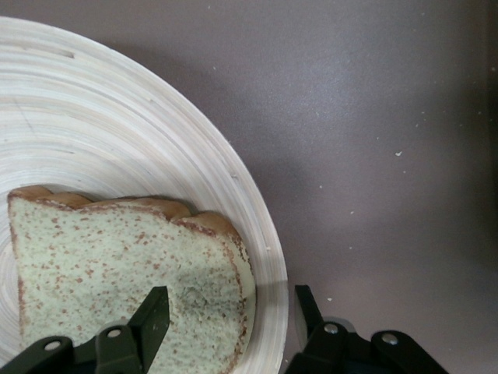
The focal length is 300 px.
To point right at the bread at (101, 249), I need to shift 2.8in left and 1.0in up.
